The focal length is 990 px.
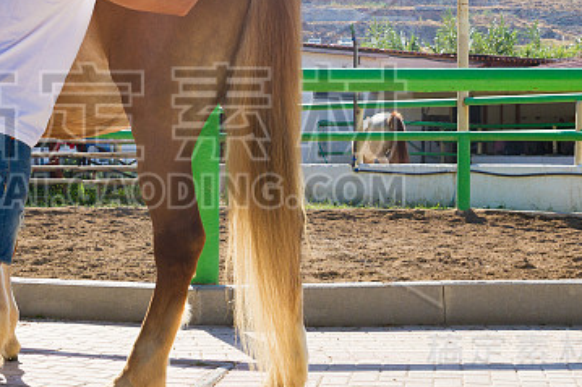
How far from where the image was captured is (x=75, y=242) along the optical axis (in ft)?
24.7

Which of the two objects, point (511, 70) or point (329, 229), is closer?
point (511, 70)

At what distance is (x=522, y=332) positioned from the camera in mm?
5327

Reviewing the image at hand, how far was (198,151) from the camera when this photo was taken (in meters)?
5.52

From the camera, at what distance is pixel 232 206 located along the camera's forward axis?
3.75m

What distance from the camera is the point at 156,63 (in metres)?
3.62

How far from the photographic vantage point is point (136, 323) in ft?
17.6

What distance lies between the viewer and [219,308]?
5336mm

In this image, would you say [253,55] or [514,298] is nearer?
[253,55]

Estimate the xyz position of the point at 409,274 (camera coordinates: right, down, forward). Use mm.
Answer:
(710, 491, 6240)

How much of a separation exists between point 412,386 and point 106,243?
3.78m

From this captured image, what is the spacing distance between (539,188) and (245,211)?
11700mm

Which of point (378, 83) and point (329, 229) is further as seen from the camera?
point (329, 229)

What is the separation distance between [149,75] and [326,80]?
173 centimetres

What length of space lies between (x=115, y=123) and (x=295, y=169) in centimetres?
84

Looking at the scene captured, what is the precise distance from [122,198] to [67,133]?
1015 cm

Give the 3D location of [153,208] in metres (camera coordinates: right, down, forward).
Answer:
(-0.50, 0.05, 3.59)

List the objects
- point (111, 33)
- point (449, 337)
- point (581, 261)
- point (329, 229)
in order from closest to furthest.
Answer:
point (111, 33) < point (449, 337) < point (581, 261) < point (329, 229)

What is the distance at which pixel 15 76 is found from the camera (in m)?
3.01

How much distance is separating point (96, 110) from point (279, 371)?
1242mm

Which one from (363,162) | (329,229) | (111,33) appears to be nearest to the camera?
(111,33)

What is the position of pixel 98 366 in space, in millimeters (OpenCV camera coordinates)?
(-876, 791, 4462)

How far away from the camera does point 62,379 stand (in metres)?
4.21
